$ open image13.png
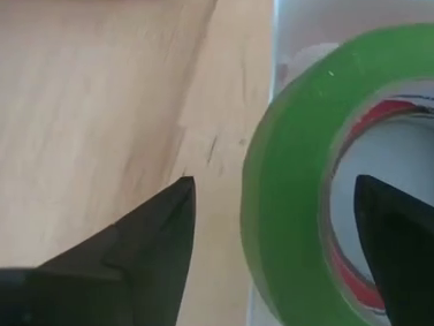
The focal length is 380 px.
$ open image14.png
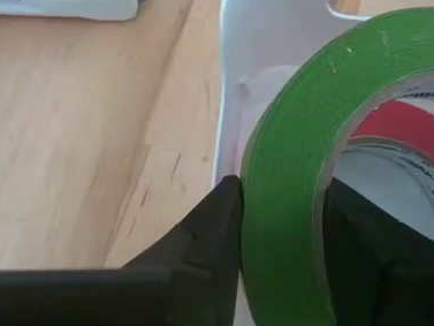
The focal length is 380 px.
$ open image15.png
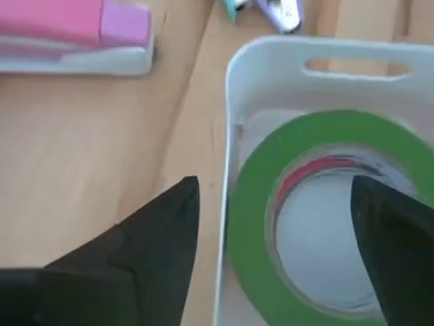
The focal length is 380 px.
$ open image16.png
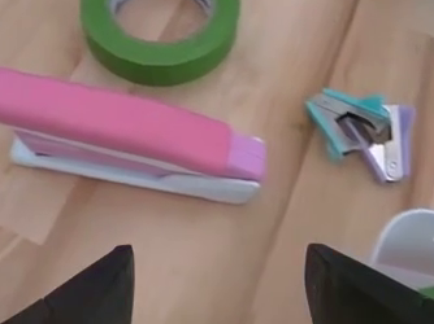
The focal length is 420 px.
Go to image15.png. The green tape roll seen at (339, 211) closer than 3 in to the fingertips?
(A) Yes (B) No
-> (B)
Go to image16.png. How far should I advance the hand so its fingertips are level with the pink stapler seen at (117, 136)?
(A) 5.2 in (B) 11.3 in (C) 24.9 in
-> (A)
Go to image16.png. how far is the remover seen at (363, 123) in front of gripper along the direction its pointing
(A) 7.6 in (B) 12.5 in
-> (A)
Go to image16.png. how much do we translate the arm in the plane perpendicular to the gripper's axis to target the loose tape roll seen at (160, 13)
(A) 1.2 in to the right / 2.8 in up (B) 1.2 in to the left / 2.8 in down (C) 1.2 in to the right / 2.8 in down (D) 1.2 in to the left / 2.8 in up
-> (D)
